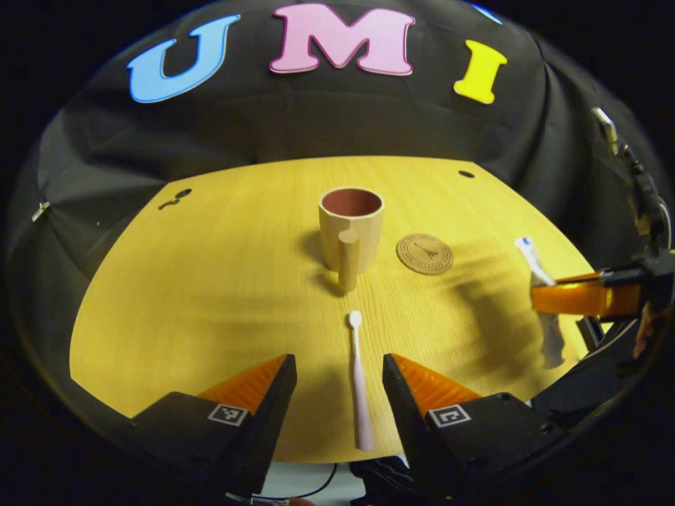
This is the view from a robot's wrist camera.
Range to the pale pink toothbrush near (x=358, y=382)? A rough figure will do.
18 centimeters.
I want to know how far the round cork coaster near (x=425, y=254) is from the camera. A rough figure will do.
32 centimeters.
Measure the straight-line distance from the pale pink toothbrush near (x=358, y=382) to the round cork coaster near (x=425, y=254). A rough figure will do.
23 centimeters.
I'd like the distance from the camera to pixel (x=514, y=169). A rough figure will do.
64 centimeters.
